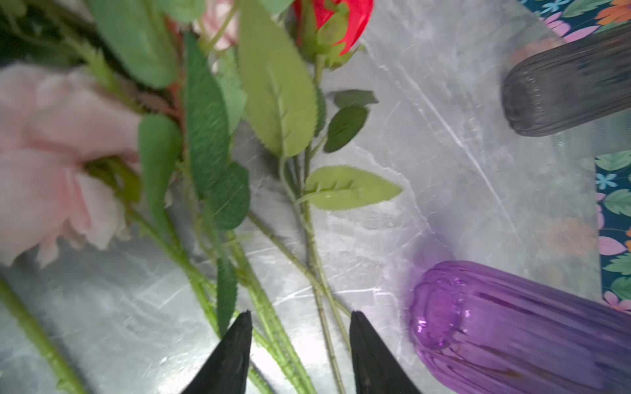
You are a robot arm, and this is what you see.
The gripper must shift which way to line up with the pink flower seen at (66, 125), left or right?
left
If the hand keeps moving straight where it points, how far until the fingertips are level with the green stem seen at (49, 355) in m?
0.006
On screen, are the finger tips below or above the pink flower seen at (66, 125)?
below
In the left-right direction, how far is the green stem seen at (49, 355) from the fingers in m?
left by 0.127
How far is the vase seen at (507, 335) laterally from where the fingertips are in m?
right by 0.137
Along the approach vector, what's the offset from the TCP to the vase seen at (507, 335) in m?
0.029
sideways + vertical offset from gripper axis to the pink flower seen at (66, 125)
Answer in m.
left by 0.079, up by 0.075
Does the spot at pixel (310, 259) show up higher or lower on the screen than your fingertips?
higher
